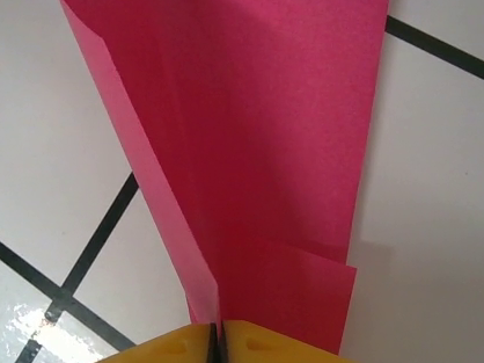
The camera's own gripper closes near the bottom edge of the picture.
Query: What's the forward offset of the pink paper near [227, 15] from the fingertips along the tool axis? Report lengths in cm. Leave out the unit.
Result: 5.2
